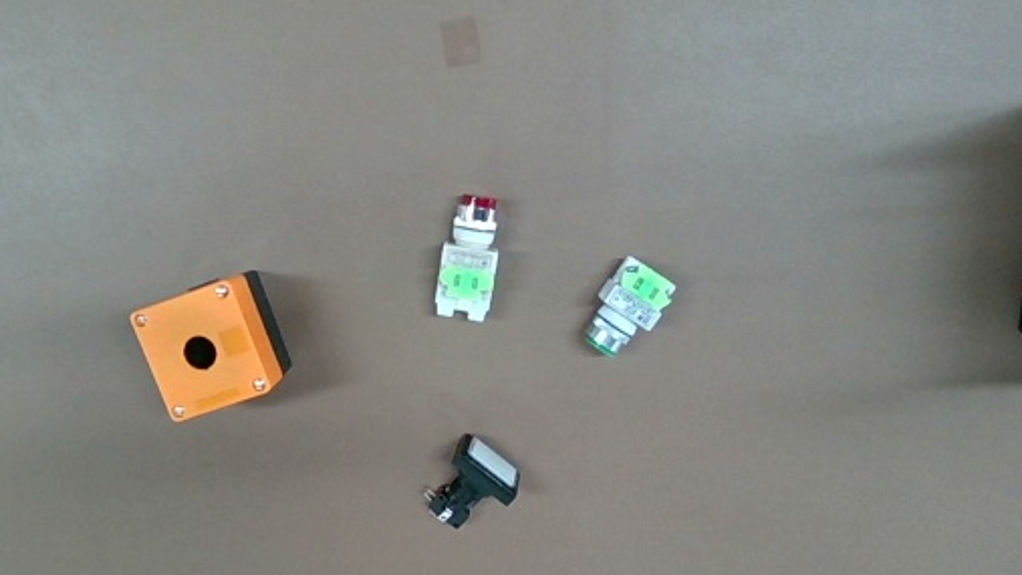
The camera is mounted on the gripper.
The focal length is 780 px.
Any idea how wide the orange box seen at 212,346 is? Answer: approximately 8.5 centimeters
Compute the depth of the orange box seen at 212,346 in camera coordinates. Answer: approximately 50.8 centimeters
